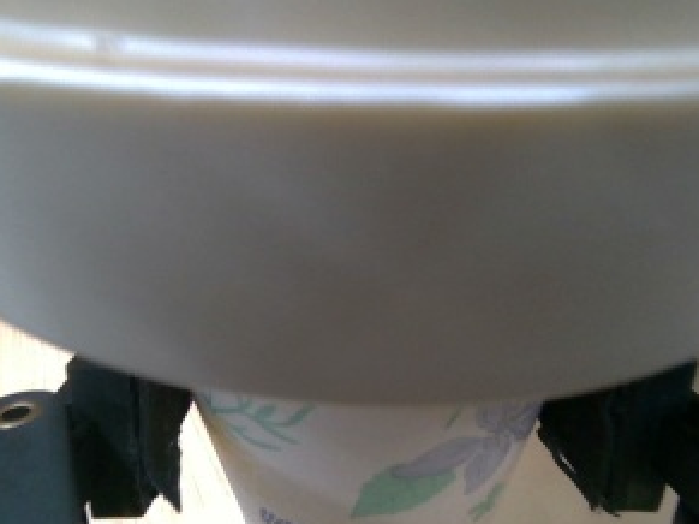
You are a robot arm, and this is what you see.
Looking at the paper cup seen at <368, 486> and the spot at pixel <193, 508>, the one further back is the spot at pixel <193, 508>.
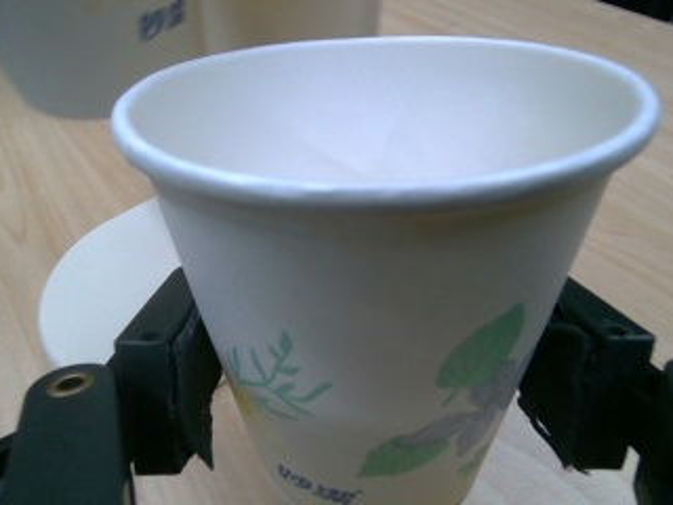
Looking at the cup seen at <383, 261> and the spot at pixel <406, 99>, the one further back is the spot at pixel <406, 99>.
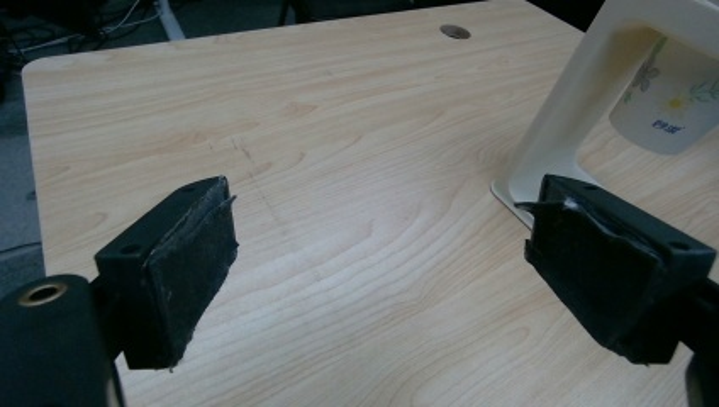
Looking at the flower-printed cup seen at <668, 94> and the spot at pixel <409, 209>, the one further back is the spot at pixel <409, 209>.
